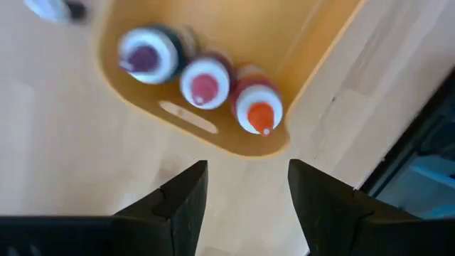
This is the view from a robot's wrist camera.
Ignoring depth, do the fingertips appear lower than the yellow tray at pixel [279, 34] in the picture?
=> yes
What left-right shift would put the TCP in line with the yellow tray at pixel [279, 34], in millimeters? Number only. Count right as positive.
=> +34
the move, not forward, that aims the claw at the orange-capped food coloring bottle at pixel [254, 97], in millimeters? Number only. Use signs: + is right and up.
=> (+5, +28)
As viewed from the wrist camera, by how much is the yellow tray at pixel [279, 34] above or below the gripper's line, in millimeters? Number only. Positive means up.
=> +66
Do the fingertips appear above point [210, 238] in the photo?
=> yes
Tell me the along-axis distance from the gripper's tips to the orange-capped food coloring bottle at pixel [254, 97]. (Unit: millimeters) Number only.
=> 37
